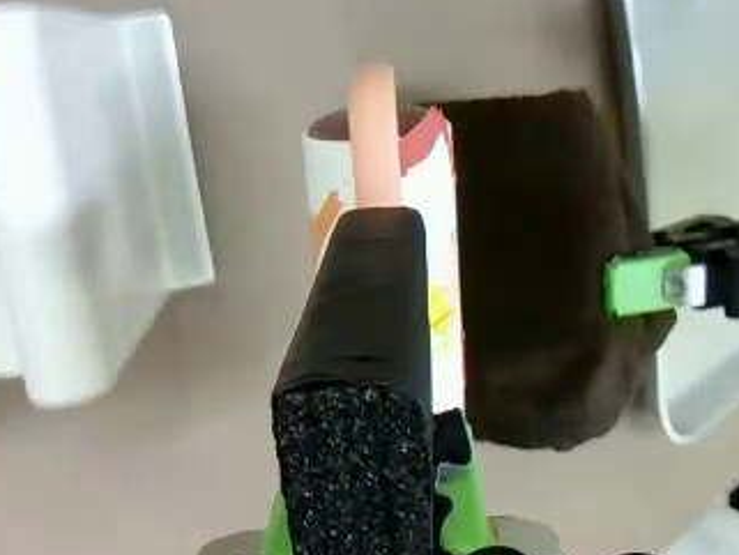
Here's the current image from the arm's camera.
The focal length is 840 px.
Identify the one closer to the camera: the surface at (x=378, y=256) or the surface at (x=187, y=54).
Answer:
Comparing how far the surface at (x=378, y=256) and the surface at (x=187, y=54) are from the camera, the nearer is the surface at (x=378, y=256).
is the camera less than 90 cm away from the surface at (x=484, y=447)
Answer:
yep
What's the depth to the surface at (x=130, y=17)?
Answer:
Seen from the camera, the surface at (x=130, y=17) lies at a depth of 29.4 cm.
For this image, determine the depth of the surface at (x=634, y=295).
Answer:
The range from the camera to the surface at (x=634, y=295) is 33.7 cm.
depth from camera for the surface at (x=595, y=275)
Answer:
From the lens, the surface at (x=595, y=275) is about 33.9 cm away.
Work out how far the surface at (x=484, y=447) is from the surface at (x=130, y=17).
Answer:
The surface at (x=484, y=447) and the surface at (x=130, y=17) are 30.3 cm apart.
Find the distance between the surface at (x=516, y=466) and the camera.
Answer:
The distance between the lens and the surface at (x=516, y=466) is 48.7 cm.
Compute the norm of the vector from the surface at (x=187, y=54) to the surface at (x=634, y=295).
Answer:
The vector from the surface at (x=187, y=54) to the surface at (x=634, y=295) has a length of 20.8 cm.
